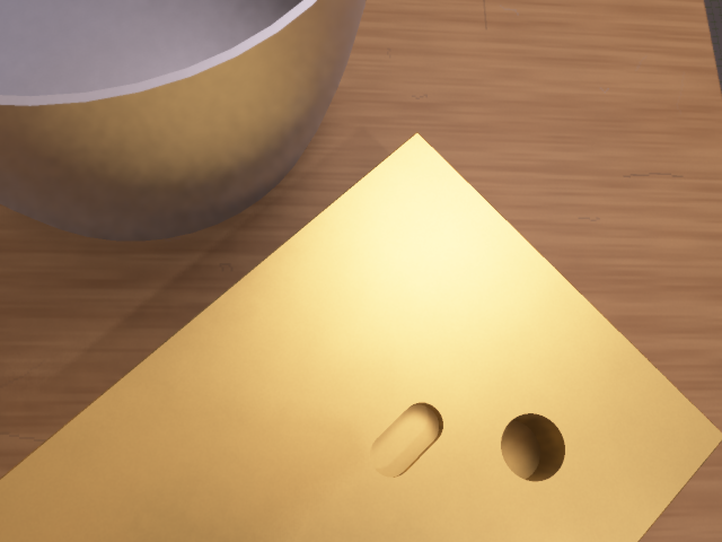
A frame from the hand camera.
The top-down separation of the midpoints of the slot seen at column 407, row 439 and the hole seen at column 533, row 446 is 37 mm.
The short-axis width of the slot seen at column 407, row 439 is 12 mm.
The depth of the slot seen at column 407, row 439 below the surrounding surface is 6 mm.
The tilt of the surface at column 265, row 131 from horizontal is 87 deg.
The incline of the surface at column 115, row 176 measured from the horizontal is 87 deg.
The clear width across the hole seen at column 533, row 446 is 19 mm.
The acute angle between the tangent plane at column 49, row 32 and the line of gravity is 90 deg.
